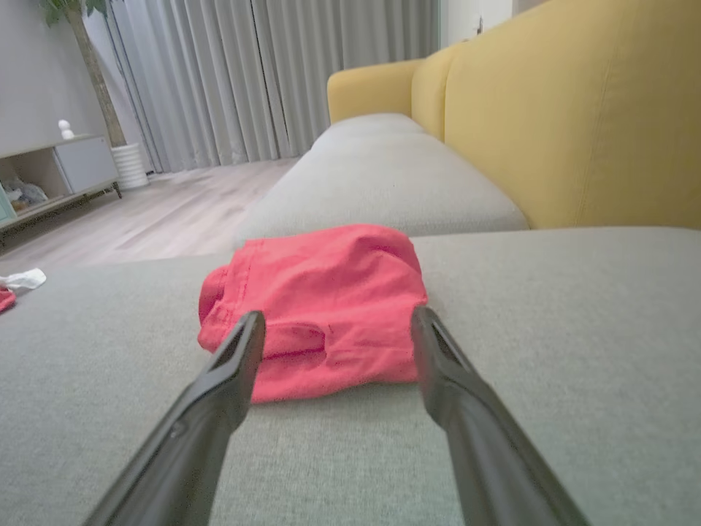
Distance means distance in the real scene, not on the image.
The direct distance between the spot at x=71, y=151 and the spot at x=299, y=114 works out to 1.977 metres.
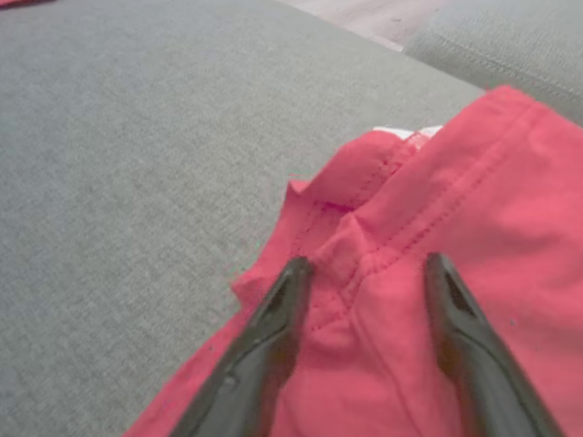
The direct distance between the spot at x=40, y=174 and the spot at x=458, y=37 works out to 0.399 metres.
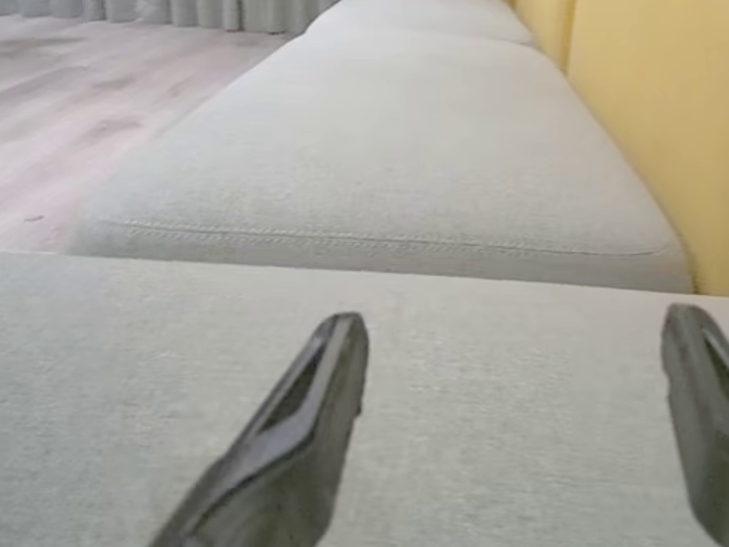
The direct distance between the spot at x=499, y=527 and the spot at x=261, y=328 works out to 0.177 metres.
